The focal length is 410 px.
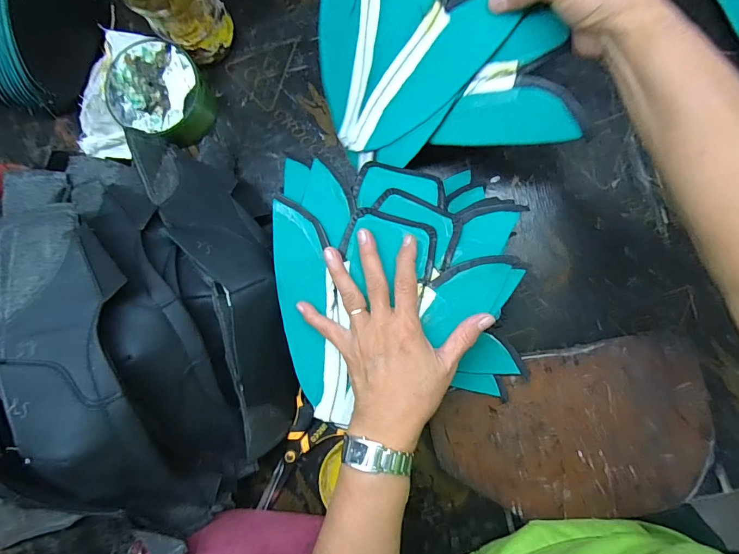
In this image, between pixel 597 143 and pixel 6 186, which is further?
pixel 597 143

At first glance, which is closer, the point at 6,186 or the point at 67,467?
the point at 67,467

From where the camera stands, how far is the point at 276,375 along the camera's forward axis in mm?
421

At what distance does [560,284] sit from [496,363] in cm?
11.3

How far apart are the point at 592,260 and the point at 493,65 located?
0.229 metres

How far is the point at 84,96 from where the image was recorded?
0.470 metres

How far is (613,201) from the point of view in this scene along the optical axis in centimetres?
44.5

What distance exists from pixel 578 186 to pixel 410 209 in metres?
0.202

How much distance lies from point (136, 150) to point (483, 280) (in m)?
0.342

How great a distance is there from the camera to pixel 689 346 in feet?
1.347

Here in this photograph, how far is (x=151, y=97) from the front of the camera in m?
0.437

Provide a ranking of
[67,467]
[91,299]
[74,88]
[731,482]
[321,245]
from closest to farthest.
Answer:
1. [67,467]
2. [91,299]
3. [321,245]
4. [731,482]
5. [74,88]

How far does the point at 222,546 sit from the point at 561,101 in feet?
1.740

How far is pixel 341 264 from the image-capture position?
0.369 metres

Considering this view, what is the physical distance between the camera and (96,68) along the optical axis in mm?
481

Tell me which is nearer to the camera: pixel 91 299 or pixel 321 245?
pixel 91 299

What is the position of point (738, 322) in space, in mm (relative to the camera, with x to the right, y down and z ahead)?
(246, 30, 276)

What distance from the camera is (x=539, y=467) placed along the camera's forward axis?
16.57 inches

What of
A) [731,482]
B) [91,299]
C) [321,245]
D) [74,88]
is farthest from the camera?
[74,88]

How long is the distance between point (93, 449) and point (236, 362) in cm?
11.7

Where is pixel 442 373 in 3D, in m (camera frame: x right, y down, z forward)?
(0.060, 0.080, 0.341)

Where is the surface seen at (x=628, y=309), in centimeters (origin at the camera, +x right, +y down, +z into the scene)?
(27.4, 3.5, 43.6)

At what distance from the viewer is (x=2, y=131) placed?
1.640 ft
